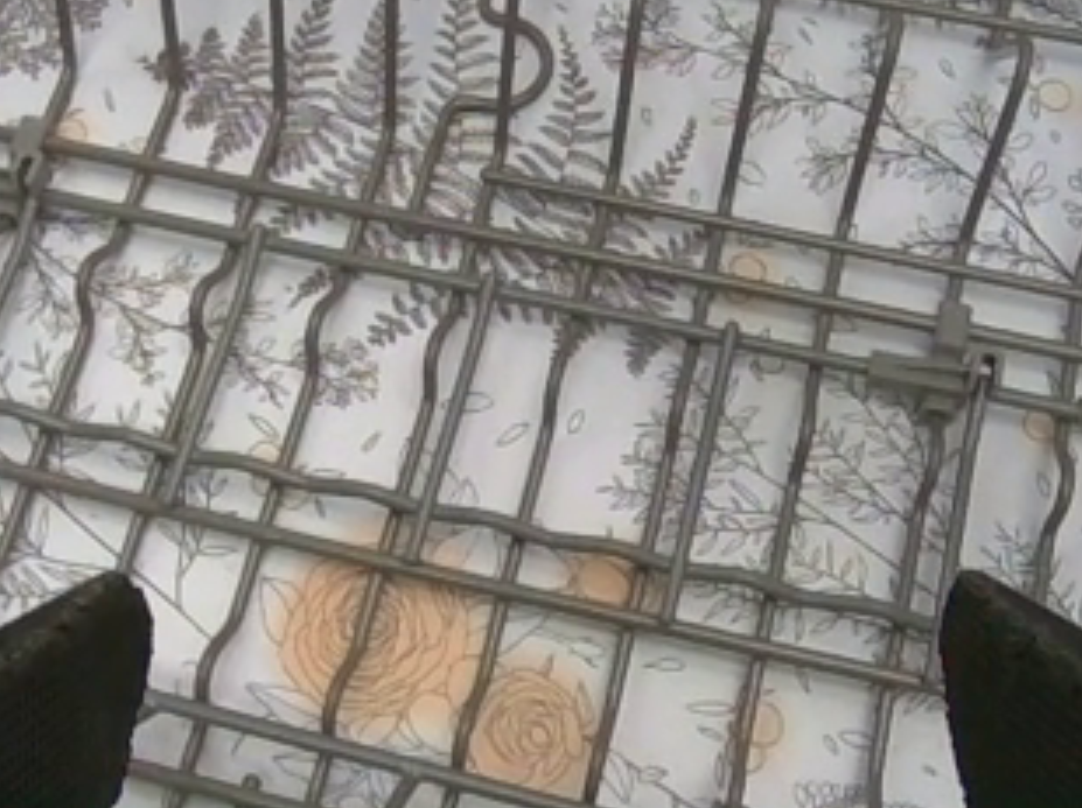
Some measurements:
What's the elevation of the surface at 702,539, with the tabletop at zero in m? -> 0.000
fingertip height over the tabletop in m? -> 0.161
